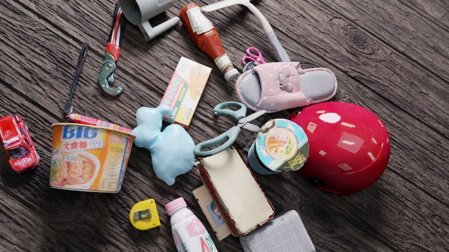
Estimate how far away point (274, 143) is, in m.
0.623
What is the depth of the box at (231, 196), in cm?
63.5
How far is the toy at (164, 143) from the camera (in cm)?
67.3
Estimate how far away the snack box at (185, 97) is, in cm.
73.2
